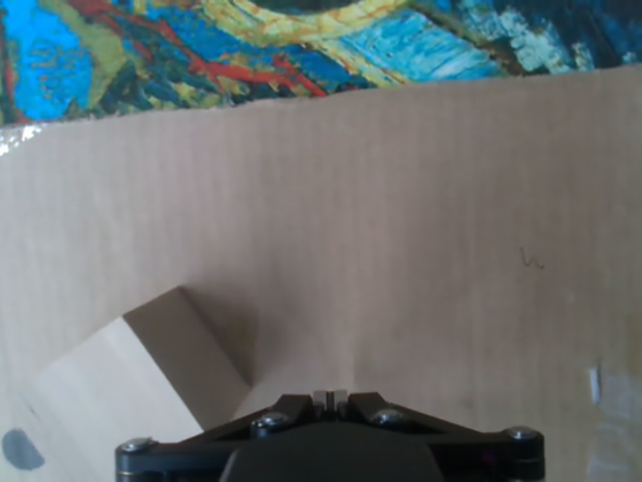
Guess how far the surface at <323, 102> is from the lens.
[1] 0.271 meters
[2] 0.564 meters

[1]

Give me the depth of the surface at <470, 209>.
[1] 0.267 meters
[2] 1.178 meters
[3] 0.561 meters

[1]

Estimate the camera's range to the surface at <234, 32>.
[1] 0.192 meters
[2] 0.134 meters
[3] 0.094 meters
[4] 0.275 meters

[4]

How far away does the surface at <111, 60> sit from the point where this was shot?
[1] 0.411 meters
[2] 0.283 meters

[2]

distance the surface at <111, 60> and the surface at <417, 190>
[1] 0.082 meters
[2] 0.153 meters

[2]

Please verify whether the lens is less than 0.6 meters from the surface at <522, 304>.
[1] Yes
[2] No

[1]

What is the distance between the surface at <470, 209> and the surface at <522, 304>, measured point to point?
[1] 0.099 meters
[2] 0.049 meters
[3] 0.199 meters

[2]

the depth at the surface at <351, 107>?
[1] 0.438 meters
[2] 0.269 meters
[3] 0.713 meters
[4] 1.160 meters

[2]

